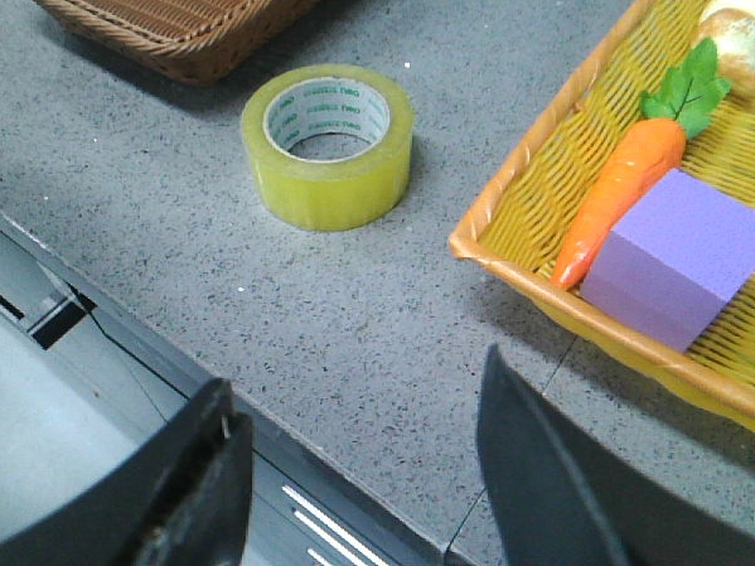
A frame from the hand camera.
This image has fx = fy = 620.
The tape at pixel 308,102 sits 34.7 cm from the gripper's fingertips.
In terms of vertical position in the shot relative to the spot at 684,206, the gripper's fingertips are further down.
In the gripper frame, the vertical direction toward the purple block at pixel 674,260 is down.
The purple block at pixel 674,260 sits 23.3 cm from the gripper's fingertips.
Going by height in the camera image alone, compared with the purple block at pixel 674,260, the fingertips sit lower.
